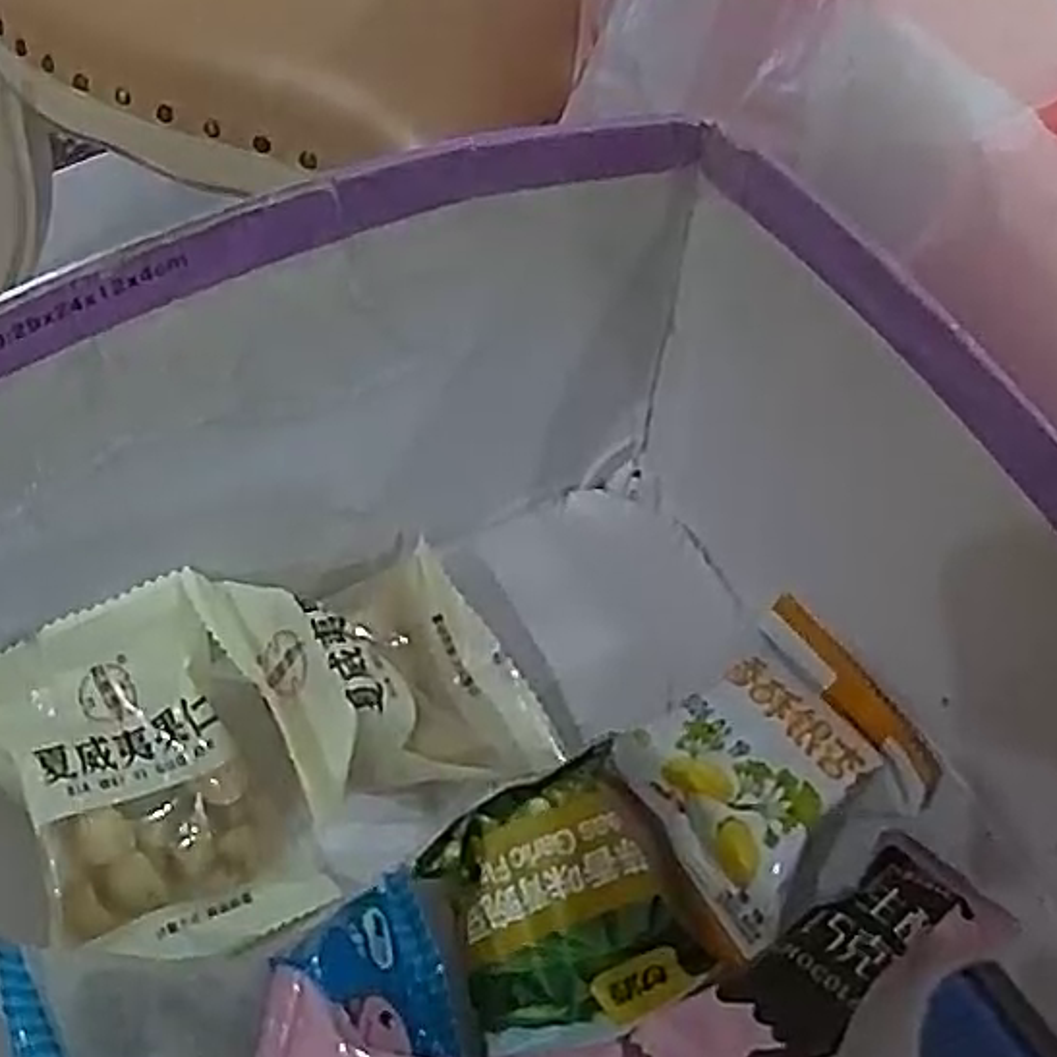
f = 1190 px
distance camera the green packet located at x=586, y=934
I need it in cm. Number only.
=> 23.8
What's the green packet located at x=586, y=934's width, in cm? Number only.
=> 4.6
